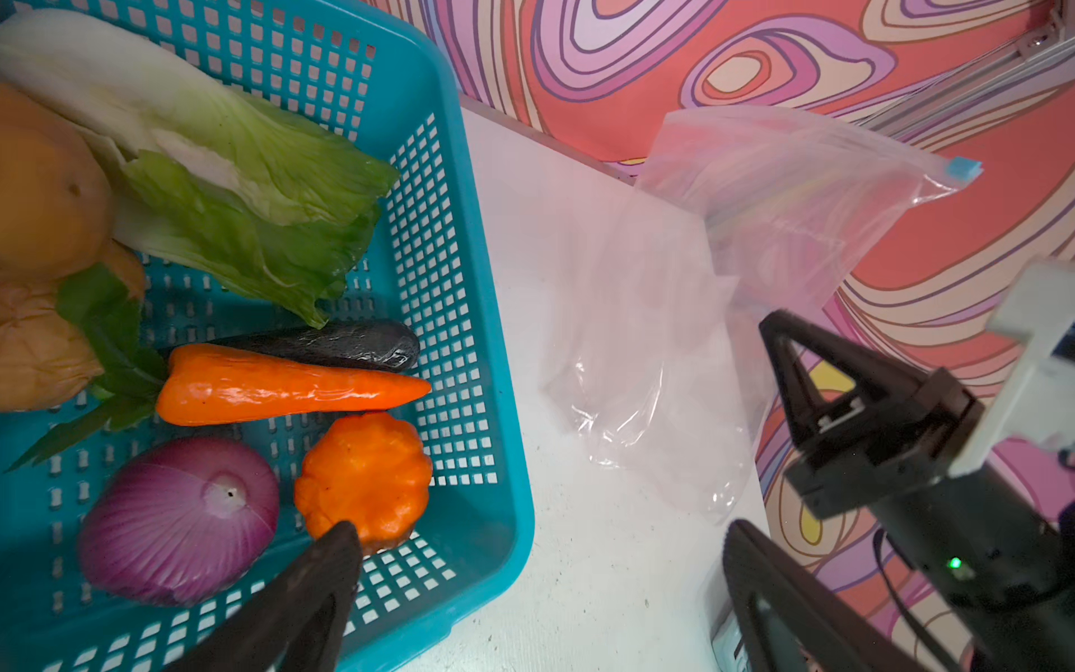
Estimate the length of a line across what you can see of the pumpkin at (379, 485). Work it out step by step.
True size ≈ 7.6 cm
Endpoints: (305, 458), (427, 504)
Size in pixels = √((427 − 305)² + (504 − 458)²) = 130 px
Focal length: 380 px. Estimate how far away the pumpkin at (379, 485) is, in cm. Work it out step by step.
Depth = focal length × true size / size in pixels = 380 × 7.6 / 130 = 22.2 cm
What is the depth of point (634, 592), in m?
0.404
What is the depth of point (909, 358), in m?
0.531
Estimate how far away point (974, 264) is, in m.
0.489
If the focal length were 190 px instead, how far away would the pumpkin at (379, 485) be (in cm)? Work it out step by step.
Depth = focal length × true size / size in pixels = 190 × 7.6 / 130 = 11.1 cm
